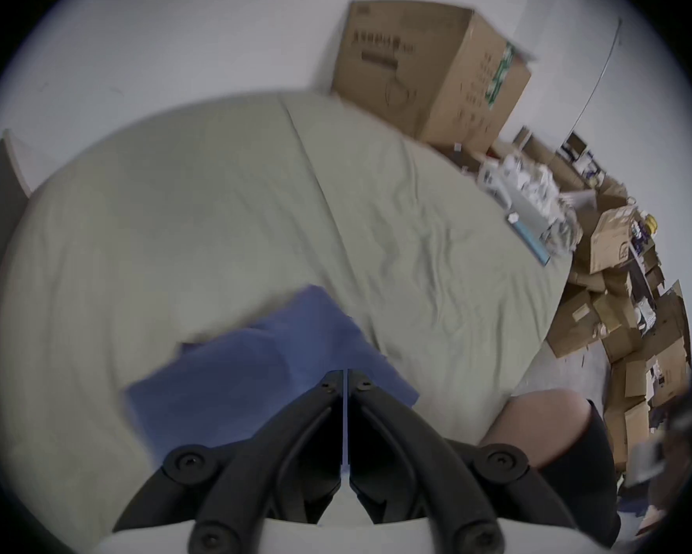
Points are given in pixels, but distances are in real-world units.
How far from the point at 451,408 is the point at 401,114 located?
80.2 centimetres

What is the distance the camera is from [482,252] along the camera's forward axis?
1.182 ft

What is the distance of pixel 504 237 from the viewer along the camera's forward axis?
0.422m

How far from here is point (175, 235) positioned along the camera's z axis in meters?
0.231

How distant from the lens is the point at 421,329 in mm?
245

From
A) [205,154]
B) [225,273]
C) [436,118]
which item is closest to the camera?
[225,273]

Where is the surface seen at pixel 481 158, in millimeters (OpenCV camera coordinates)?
(563, -491, 731)

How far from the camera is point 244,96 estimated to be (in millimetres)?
571

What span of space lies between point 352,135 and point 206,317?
0.514m

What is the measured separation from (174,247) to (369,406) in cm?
28.0

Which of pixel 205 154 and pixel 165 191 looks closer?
pixel 165 191

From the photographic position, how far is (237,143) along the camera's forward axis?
0.369 metres

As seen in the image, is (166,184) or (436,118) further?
(436,118)

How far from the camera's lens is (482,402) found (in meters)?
0.213

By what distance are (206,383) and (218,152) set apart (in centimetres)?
40.5

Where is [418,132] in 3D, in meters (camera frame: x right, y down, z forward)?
(0.230, -0.457, 0.587)

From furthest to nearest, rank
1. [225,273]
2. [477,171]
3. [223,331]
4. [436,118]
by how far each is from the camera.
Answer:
[477,171], [436,118], [225,273], [223,331]

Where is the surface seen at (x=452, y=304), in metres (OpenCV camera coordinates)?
(0.143, 0.037, 0.277)

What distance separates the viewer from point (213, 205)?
269 millimetres

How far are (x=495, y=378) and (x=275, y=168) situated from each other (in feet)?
1.532

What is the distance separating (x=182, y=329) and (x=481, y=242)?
481mm

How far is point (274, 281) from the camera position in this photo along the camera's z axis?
0.763 feet

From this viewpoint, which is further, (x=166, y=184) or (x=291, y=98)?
(x=291, y=98)
